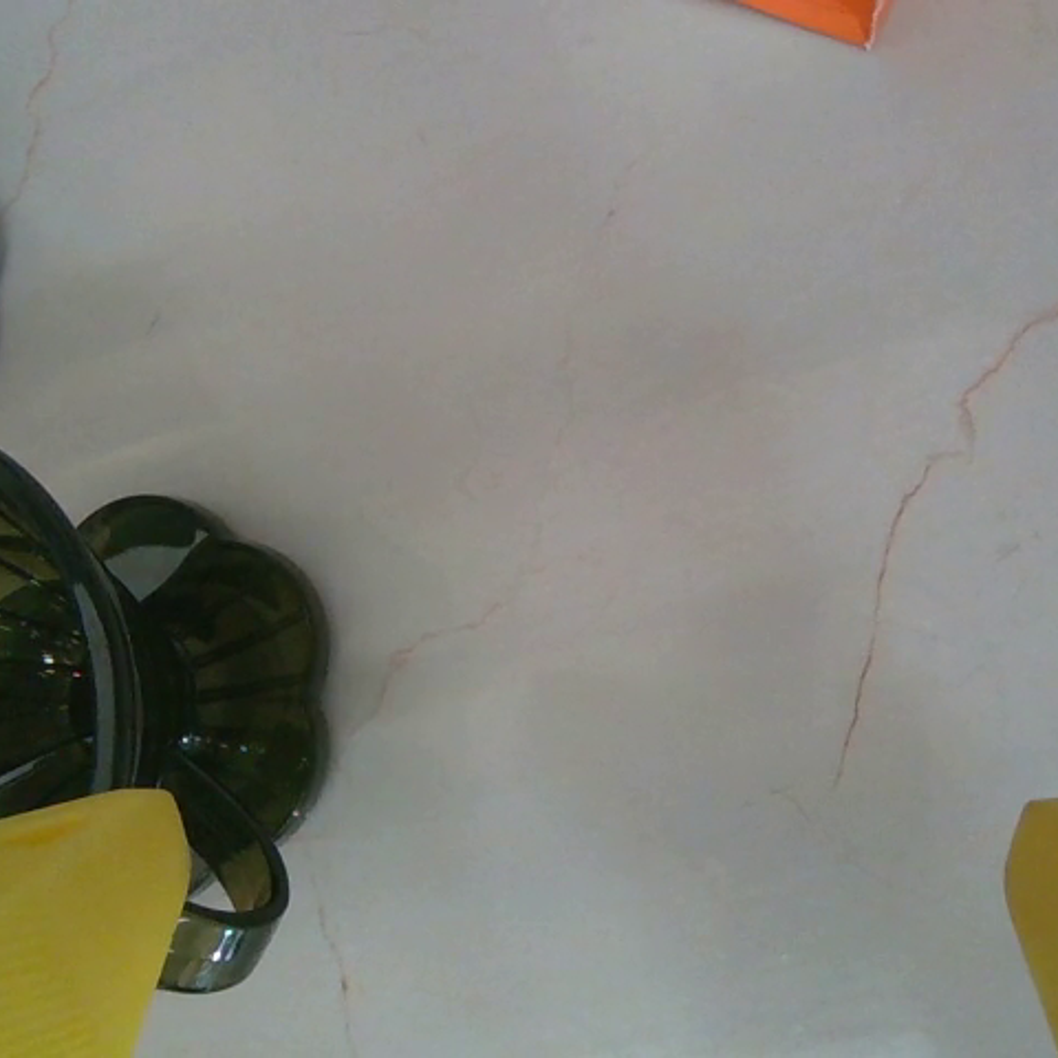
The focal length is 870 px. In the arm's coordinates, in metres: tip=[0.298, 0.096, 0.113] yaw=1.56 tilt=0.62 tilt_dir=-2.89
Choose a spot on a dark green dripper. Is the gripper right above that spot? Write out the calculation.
Dark green dripper: pixel (38, 662)
Spot straight below the gripper: (675, 737)
Gap right in the picture ≈ -0.141 m
Gap up in the picture ≈ 0.015 m
Picture right, in the arm's axes = (cos(yaw), sin(yaw)) = (cos(1.56), sin(1.56)) = (0.011, 1.000)
Picture up, in the arm's axes = (-sin(yaw), cos(yaw)) = (-1.000, 0.011)
Move = gap right × picture right + gap up × picture up = -0.141 × (0.011, 1.000) + 0.015 × (-1.000, 0.011) = (-0.017, -0.141) m
Goal = tip + move = (0.298, 0.096) + (-0.017, -0.141) = (0.281, -0.045) m
Distance to move = √((-0.017)² + (-0.141)²) = 0.142 m
Lined up (within 0.02 m)? 0.142 ≥ 0.02, so no
